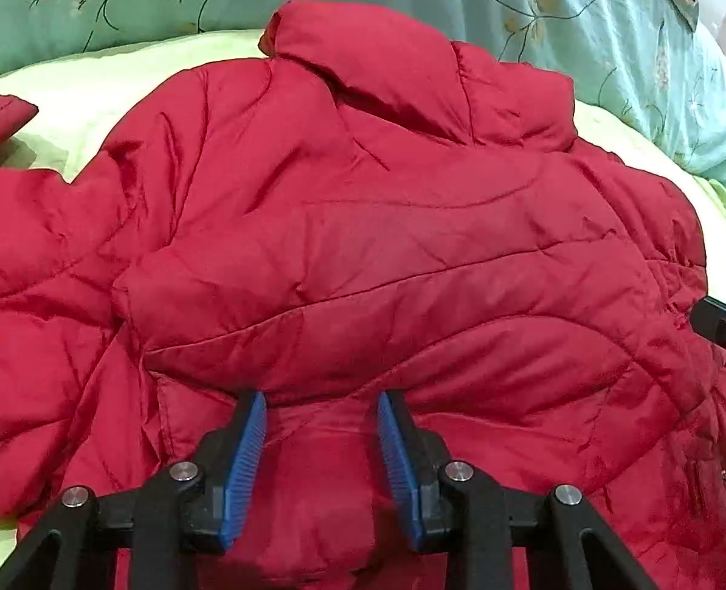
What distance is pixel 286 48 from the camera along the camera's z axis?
19.3 cm

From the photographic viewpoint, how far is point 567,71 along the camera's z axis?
1.145ft

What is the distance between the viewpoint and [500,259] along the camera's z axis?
12.6cm

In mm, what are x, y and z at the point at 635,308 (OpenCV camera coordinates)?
(118, 5, 130)

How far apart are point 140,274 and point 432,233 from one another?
0.095 m

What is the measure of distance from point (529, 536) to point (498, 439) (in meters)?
0.051

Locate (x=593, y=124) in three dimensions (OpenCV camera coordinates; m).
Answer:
(0.289, -0.208, 0.365)

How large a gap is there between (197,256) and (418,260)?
7.0 centimetres

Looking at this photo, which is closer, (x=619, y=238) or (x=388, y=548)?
(x=388, y=548)

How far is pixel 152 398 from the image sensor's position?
97mm

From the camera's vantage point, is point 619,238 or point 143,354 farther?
point 619,238

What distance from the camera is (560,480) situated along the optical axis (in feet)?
0.349

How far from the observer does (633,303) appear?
13.1cm

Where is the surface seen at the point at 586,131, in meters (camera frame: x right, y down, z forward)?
(0.266, -0.189, 0.352)

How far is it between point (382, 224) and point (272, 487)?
89mm

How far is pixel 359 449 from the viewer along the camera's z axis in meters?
0.110

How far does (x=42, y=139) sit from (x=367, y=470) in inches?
10.30

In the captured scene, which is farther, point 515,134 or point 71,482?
point 515,134

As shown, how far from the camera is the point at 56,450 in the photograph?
79 millimetres

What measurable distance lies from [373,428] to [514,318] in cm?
6.1

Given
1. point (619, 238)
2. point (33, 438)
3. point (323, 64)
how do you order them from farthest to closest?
1. point (323, 64)
2. point (619, 238)
3. point (33, 438)

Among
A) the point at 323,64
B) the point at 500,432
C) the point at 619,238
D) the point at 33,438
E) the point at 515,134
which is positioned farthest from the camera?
the point at 515,134

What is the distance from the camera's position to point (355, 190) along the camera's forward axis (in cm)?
13.0
